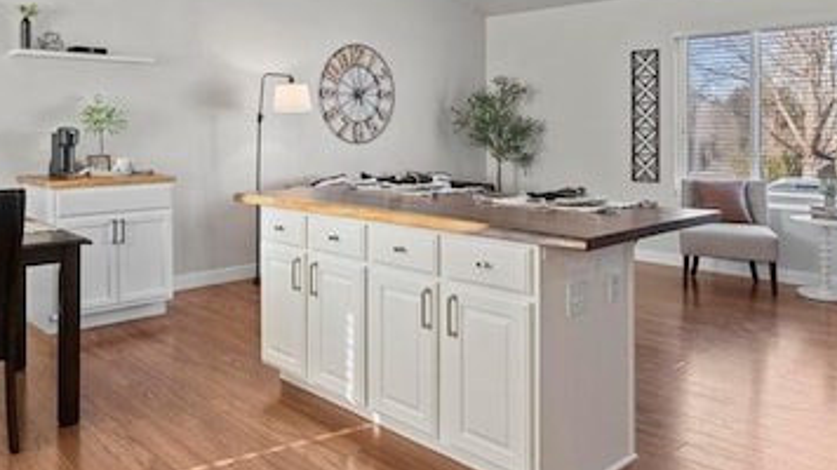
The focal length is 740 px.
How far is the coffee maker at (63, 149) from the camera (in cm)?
467.2
